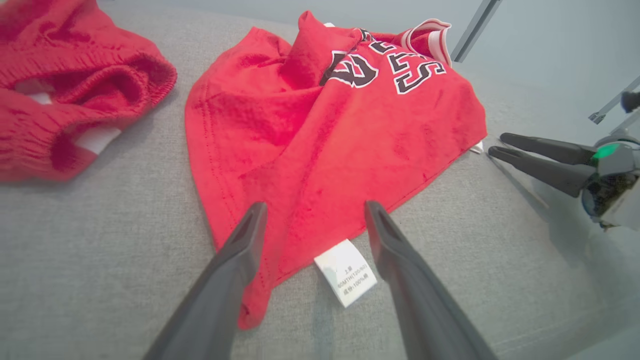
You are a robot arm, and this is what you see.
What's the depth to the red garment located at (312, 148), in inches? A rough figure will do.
7 inches
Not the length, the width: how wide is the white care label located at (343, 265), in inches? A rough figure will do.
1 inch
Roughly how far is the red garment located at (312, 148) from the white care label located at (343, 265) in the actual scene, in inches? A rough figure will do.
3 inches
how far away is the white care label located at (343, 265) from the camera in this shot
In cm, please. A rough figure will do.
14 centimeters
